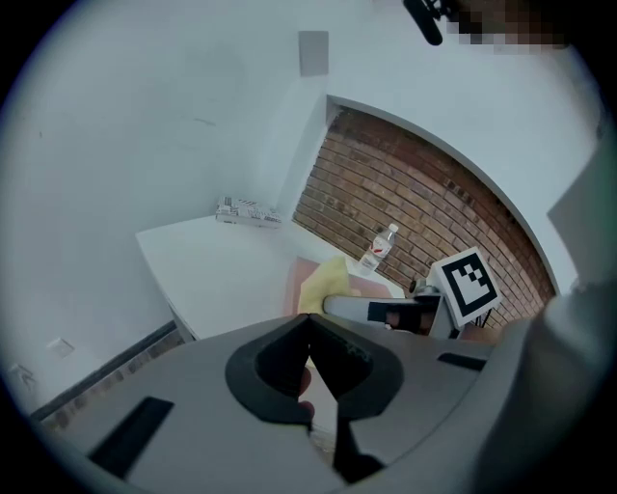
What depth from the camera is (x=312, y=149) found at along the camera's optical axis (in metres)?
0.726

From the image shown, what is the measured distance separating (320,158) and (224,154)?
529 mm

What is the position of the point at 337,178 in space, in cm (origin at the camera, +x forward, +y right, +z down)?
(77.3, 17.7, -37.5)

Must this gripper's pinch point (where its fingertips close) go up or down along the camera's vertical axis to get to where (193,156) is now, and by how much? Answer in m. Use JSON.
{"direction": "up", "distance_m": 0.346}

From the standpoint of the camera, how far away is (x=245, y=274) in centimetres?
33.4

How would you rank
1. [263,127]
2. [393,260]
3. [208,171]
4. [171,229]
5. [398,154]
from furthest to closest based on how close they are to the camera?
[393,260] > [398,154] > [263,127] > [208,171] > [171,229]

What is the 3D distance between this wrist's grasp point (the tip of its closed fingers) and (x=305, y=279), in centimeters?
21.2

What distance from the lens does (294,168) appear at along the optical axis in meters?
0.699

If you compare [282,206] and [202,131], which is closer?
[202,131]

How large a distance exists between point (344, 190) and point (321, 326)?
804 mm

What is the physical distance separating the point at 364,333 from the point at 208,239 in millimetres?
440

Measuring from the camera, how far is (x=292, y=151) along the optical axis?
0.628m

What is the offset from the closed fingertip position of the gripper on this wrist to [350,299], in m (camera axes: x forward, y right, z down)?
(0.043, 0.041, 0.008)

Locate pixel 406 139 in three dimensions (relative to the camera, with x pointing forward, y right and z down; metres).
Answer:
(0.567, 0.514, -0.540)

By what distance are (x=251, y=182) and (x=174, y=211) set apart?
385 millimetres

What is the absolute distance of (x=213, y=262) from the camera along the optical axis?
320mm

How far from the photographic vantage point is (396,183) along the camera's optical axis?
0.658m

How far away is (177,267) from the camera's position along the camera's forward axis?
0.850ft

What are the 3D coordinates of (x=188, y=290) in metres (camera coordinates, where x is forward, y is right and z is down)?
(0.234, -0.232, 0.092)

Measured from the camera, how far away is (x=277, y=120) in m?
0.565

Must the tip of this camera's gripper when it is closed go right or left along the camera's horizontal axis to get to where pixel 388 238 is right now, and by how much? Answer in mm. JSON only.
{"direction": "right", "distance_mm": 284}

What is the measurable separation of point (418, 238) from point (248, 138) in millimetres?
971

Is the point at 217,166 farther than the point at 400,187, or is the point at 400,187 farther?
the point at 400,187

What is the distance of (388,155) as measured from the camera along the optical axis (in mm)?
632

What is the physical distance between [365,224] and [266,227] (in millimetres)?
539

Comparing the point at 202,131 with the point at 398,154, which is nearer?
the point at 202,131

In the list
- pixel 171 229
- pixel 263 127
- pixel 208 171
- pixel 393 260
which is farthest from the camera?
pixel 393 260
